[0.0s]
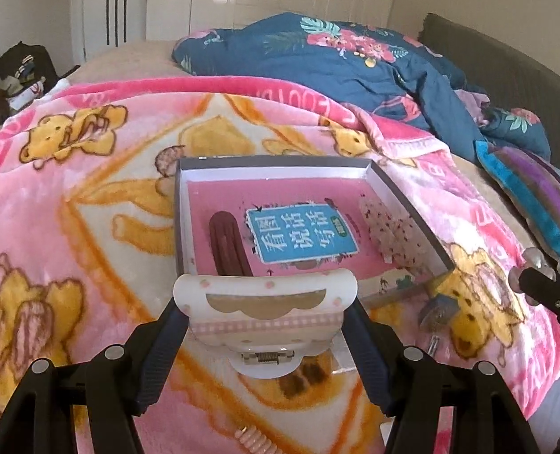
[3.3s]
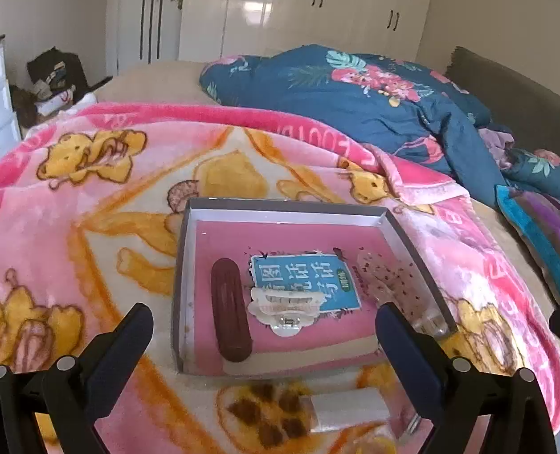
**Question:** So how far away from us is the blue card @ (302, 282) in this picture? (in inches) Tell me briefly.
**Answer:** Roughly 12.4 inches from the viewpoint.

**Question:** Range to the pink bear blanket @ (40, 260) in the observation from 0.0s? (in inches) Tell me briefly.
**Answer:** 8.5 inches or so.

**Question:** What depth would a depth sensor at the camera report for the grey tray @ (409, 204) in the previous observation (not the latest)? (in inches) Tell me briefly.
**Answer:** Roughly 14.3 inches from the viewpoint.

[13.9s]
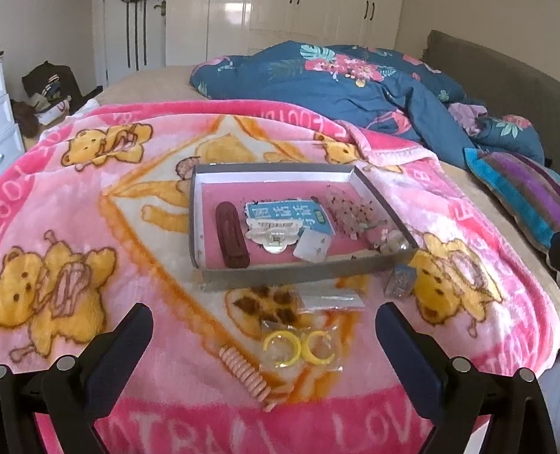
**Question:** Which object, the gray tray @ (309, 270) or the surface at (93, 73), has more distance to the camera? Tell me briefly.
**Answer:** The surface at (93, 73) is deeper.

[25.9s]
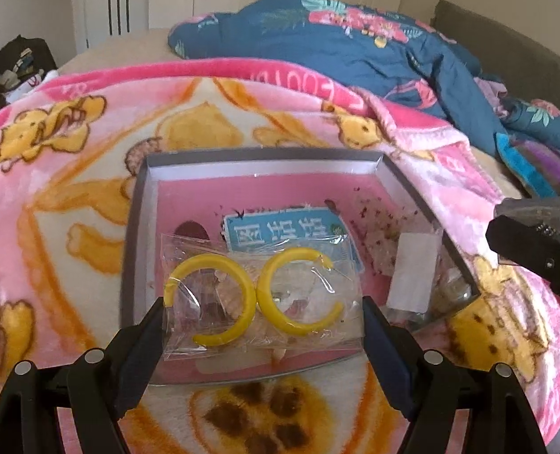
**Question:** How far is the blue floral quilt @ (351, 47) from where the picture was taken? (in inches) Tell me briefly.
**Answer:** The depth is 17.6 inches.

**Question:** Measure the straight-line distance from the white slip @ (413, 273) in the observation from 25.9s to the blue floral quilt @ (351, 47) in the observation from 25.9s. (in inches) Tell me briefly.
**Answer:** It comes to 18.1 inches.

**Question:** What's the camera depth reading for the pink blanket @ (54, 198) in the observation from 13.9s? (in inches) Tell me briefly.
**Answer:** Around 13.9 inches.

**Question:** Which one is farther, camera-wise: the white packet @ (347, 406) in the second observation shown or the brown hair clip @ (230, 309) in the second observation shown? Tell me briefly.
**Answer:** The farther one is the brown hair clip.

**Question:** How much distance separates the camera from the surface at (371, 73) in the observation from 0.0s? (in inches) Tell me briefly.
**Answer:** Close to 21.8 inches.

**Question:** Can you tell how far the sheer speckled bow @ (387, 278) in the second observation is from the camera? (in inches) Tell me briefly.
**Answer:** 12.1 inches.

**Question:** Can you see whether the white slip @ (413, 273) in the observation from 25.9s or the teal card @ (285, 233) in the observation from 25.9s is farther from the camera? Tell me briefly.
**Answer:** The teal card sits farther back.

